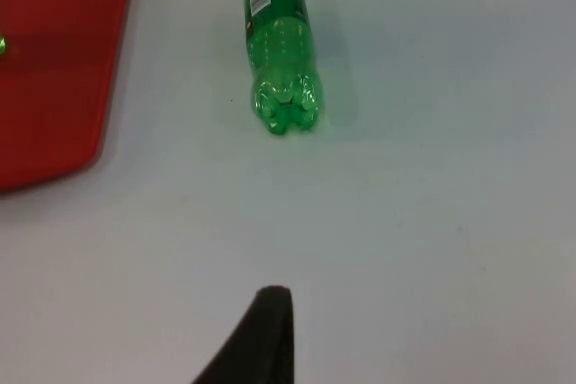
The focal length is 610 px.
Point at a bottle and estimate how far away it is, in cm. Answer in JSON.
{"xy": [287, 88], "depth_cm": 50.8}
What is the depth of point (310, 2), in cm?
66.6
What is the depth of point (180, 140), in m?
0.546
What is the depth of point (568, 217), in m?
0.455
